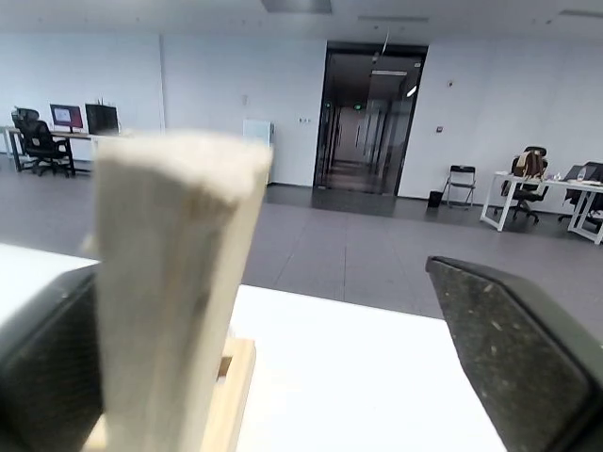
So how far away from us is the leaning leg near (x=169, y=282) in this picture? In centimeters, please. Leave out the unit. 5.5
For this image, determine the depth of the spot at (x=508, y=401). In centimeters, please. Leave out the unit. 6.0
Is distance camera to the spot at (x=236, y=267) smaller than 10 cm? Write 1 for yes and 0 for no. 1
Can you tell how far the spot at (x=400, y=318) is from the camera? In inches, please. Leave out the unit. 16.3
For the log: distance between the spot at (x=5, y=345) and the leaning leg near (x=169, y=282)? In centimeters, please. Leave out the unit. 3.1
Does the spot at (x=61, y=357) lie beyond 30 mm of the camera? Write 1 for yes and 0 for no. 1
